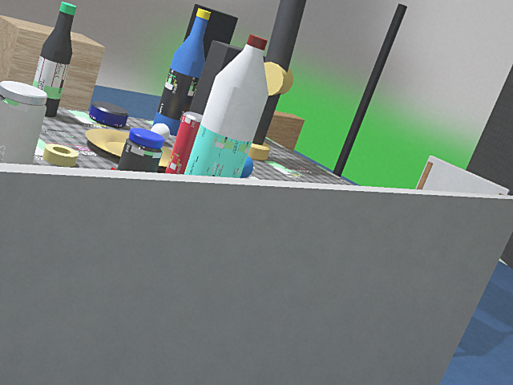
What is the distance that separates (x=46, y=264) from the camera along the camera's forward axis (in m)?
0.64

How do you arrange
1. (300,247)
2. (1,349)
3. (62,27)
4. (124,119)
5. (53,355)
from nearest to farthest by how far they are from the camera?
(1,349) < (53,355) < (300,247) < (62,27) < (124,119)

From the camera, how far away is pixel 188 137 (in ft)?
3.92

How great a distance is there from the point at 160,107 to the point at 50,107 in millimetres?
292

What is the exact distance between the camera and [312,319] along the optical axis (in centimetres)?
103.5

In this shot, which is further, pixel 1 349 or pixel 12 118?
pixel 12 118

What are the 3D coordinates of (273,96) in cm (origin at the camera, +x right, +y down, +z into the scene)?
(4.2, -23.5, 161.4)

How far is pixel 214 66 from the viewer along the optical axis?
9.737 ft

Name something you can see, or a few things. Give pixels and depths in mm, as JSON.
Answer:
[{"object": "can", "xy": [108, 114], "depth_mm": 1454}]

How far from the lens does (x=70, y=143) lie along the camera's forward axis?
125.1cm

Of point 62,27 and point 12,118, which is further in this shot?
point 62,27

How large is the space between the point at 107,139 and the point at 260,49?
18.22 inches

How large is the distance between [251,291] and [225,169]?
22.7 cm

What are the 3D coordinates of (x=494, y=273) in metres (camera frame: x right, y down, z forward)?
(1.789, 0.604, 4.935)

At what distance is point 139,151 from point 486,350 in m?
2.93

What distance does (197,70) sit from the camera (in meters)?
1.55

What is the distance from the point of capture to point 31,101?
95.7 centimetres

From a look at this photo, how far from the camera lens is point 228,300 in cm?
86.4
